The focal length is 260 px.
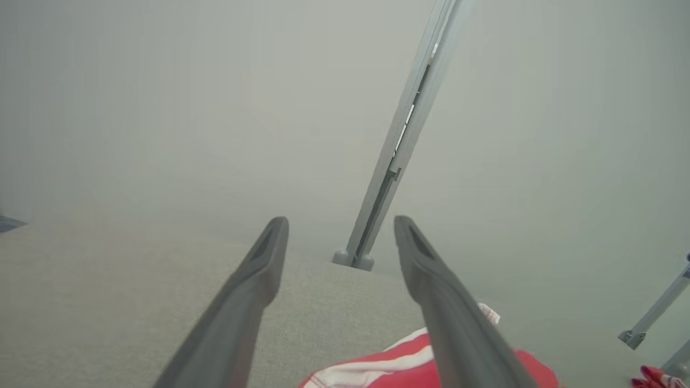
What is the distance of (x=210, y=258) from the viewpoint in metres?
0.35

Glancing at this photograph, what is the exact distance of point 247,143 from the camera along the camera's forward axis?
61.6cm

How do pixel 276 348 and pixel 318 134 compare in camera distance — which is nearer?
pixel 276 348

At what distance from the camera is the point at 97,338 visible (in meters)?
0.21

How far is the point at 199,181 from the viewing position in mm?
642

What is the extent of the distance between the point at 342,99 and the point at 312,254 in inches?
15.82

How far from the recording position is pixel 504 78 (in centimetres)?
60.5

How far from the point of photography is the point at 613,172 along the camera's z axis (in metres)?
0.69

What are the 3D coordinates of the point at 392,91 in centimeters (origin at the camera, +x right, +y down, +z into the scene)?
(10.7, -26.2, 59.8)

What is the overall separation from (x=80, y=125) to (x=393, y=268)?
0.85 meters

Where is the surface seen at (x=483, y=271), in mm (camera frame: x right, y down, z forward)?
(410, 194, 778)

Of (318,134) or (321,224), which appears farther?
(321,224)

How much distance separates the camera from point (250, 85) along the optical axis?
57.4 centimetres

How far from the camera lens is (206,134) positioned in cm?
60.5

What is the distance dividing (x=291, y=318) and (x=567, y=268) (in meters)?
0.89

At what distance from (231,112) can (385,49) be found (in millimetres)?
366

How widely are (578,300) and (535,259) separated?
0.818ft

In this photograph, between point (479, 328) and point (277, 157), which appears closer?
point (479, 328)

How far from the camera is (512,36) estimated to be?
0.57 m

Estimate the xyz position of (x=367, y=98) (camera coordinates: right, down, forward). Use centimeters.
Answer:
(5.1, -24.6, 59.9)

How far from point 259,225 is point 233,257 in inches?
12.72

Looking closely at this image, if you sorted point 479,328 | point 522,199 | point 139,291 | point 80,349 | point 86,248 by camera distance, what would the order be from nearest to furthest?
point 479,328 → point 80,349 → point 139,291 → point 86,248 → point 522,199

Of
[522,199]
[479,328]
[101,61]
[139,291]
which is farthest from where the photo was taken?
[522,199]
